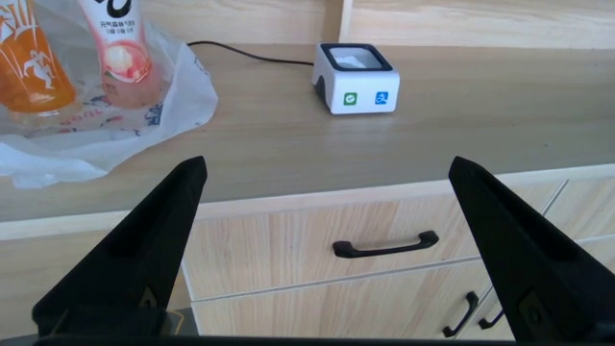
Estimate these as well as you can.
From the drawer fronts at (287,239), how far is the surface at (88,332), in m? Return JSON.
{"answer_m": 0.272}
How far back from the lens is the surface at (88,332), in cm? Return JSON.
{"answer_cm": 6.1}
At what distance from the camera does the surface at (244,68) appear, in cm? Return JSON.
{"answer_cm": 55.1}
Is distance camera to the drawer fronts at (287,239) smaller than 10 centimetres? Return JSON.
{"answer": false}
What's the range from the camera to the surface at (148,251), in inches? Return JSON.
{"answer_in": 3.2}
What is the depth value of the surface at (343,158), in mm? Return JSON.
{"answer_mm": 342}
